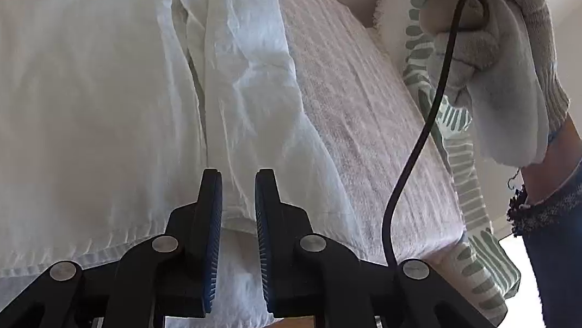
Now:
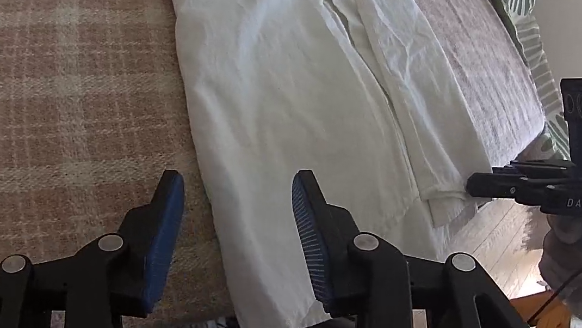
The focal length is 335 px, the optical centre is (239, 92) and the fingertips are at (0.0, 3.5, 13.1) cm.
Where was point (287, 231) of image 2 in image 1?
[4, 170]
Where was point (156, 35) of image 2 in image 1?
out of view
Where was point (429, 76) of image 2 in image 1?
[272, 97]
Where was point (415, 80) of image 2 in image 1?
[250, 92]
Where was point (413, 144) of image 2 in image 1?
[218, 152]
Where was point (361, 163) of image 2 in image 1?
[133, 150]
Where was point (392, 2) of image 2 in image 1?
[256, 26]
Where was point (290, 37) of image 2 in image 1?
[110, 13]
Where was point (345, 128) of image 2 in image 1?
[126, 106]
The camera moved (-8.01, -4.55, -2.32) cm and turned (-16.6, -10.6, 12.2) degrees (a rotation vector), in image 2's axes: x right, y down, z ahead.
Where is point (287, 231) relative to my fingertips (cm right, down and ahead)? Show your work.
In image 1: (4, 170)
Lens distortion: too large to triangulate
Estimated depth ≈ 13.4 cm
Right of the camera ≈ 2.0 cm
Down from the camera ≈ 6.0 cm
From the fingertips = (right, down, depth) - fingertips = (2.0, 6.0, 13.4) - (0.0, 3.5, 13.1) = (2.0, 2.5, 0.3) cm
Between the fingers? no
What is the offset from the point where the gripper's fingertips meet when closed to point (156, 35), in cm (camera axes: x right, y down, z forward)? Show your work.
In image 1: out of view, so can't triangulate
Estimated depth ≈ 16.7 cm
Right of the camera ≈ -4.3 cm
Down from the camera ≈ -2.9 cm
From the fingertips = (right, down, depth) - fingertips = (-4.3, -2.9, 16.7) - (0.0, 3.5, 13.1) = (-4.3, -6.4, 3.6) cm
Between the fingers? no
